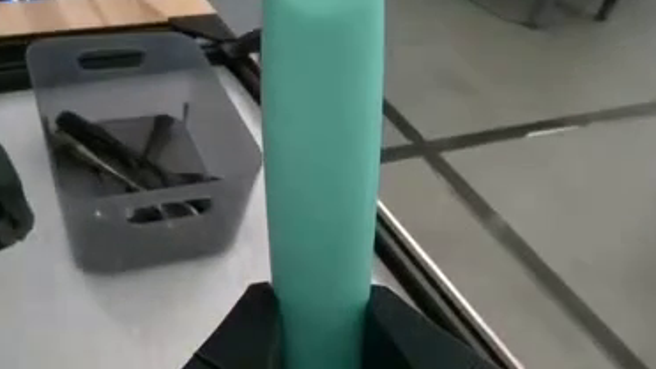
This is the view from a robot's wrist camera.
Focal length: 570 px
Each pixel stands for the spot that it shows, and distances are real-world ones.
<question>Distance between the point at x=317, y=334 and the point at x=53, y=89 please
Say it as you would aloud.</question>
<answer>forty-five centimetres</answer>
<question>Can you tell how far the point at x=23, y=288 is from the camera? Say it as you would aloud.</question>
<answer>thirty-seven centimetres</answer>
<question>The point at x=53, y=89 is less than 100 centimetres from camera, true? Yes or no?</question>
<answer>yes</answer>
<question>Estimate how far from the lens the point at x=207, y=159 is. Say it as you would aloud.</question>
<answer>fifty-one centimetres</answer>
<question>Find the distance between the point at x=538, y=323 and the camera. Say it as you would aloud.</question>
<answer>one hundred sixty-three centimetres</answer>
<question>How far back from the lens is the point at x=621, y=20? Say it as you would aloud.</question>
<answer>three hundred fifty-six centimetres</answer>
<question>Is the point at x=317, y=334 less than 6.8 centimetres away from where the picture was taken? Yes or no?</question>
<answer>no</answer>
